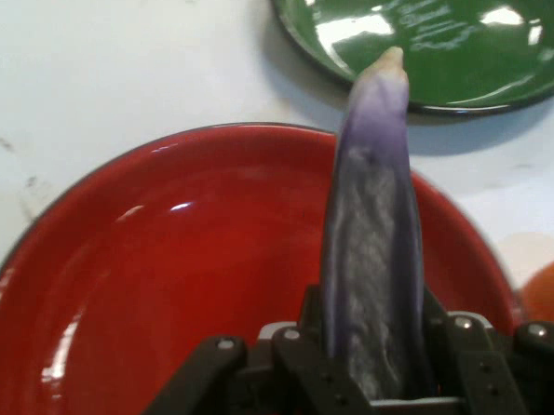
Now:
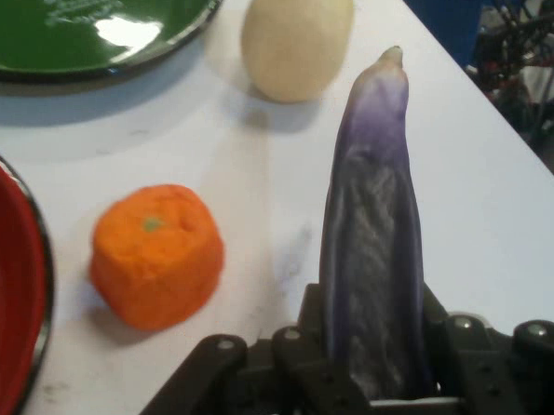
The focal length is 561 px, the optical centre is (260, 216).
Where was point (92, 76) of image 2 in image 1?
[493, 111]
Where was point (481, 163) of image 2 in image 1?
out of view
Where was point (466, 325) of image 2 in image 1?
on the gripper
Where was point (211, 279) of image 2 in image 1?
out of view
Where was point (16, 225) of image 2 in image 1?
[470, 262]
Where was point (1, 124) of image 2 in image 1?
hidden
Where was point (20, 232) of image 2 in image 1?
[478, 270]
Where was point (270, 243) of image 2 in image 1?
out of view
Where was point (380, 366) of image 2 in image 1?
moved
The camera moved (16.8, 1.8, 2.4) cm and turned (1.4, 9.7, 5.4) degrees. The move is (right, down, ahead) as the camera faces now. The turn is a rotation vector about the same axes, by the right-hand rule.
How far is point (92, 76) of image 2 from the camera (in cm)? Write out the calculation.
Same point in image 1: (493, 111)
Lens distortion: small
With the camera's turn undone = (493, 111) rotated by (-1.4, -9.7, -5.4) degrees = (378, 114)
Disparity in x = 378 - 92 = 286 px
Pixels from centre = 378 - 260 = 118 px
Depth = (focal length · move right - pixels from centre · move ahead) / disparity = (561 · 16.8 - 118 · 2.4) / 286 = (9424.8 - 283.2) / 286 = 9141.6 / 286 = 32.0 cm
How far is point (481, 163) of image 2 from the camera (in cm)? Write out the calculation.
Same point in image 1: out of view, so can't triangulate
Depth ≈ 36.6 cm
